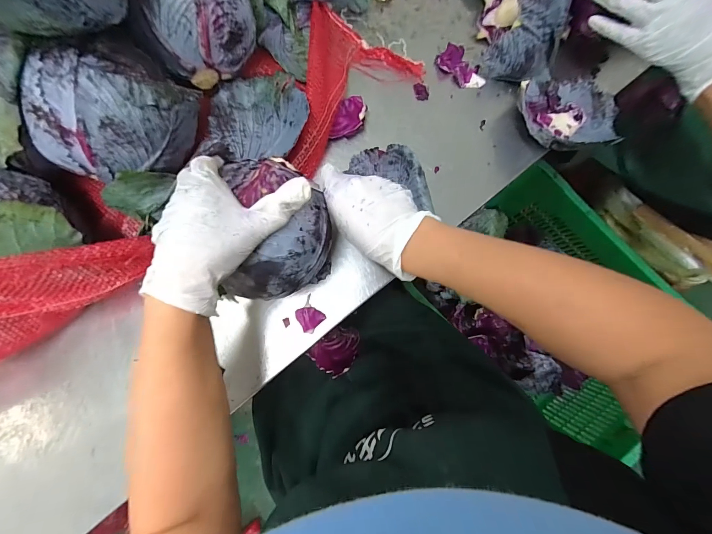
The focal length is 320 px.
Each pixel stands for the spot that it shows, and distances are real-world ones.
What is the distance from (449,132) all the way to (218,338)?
1.380 ft

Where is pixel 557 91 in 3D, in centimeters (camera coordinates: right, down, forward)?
(28.6, -24.9, 45.6)

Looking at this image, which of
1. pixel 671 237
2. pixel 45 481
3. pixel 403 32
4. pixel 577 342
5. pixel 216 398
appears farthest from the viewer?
pixel 671 237

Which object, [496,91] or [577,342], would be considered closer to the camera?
[577,342]

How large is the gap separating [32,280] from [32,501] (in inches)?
10.40

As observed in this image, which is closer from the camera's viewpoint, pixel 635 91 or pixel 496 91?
pixel 496 91

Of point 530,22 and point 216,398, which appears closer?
point 216,398

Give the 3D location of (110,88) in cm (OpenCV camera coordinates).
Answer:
(-24.3, -17.7, 31.8)

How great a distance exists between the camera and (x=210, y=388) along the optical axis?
276 millimetres

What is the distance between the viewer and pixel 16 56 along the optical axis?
1.006 ft

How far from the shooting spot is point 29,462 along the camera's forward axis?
1.248 feet

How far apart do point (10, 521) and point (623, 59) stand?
3.319 feet

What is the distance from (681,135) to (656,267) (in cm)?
36.5

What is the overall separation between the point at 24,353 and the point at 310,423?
0.373 m

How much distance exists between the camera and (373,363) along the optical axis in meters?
0.477

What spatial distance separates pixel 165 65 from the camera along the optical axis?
0.391 meters

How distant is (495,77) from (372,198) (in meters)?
0.323

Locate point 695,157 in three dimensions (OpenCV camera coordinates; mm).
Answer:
(510, -165, 484)

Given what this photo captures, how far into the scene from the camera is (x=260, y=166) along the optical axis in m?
0.316

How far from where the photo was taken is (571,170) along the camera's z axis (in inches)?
37.28

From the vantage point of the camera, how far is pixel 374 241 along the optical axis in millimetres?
305

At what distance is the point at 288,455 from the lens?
47.6cm

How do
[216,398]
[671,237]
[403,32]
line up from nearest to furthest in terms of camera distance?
[216,398] → [403,32] → [671,237]
